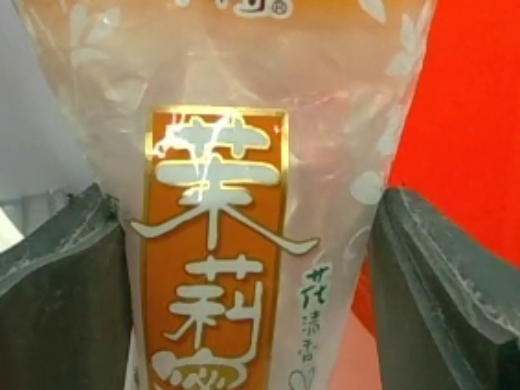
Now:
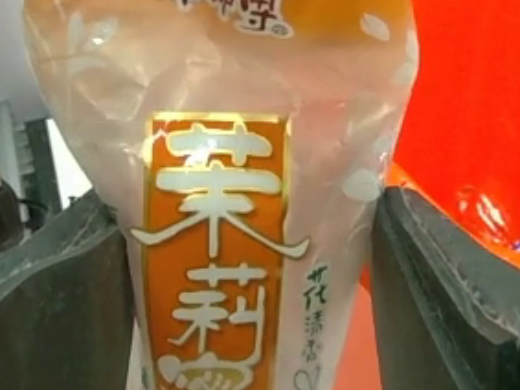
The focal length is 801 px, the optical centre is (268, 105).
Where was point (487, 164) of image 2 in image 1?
out of view
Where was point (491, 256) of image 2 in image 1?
on the gripper
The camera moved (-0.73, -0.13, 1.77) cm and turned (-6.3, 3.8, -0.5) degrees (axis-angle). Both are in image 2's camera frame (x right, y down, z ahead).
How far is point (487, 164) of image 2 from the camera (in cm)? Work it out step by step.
In image 1: out of view, so can't triangulate
Depth: about 63.5 cm
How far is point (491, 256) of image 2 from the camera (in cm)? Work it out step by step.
In image 1: it moves with the camera, so can't triangulate
Depth: about 10.5 cm
